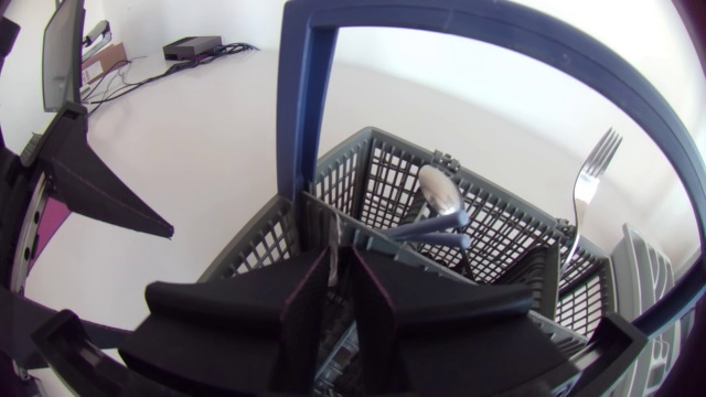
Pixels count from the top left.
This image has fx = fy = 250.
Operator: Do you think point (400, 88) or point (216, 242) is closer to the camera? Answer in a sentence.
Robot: Looking at point (400, 88) and point (216, 242), what sits nearer the lens is point (216, 242).
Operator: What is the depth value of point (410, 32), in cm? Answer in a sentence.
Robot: The camera sees point (410, 32) at a depth of 47 centimeters.
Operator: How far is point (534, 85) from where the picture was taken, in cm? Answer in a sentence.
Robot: In this image, the depth of point (534, 85) is roughly 40 centimeters.
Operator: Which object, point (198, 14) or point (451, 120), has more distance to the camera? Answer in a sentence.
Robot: Comparing how far point (198, 14) and point (451, 120) are from the camera, the farther is point (198, 14).
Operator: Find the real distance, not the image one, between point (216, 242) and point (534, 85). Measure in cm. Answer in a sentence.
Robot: The distance from point (216, 242) to point (534, 85) is 63 centimeters.
